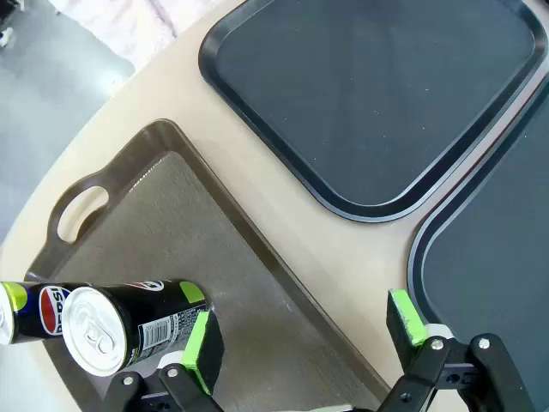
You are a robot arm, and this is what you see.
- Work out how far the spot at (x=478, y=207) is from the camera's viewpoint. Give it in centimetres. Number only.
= 22.1
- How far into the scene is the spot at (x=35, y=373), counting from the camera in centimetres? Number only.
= 28.8
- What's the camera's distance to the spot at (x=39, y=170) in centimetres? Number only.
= 111.1
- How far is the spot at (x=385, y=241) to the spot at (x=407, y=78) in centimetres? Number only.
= 14.6
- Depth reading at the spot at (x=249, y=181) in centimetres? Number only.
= 25.9
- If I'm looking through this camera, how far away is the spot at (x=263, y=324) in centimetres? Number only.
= 24.1
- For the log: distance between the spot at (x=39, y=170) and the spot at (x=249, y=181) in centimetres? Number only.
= 139.6
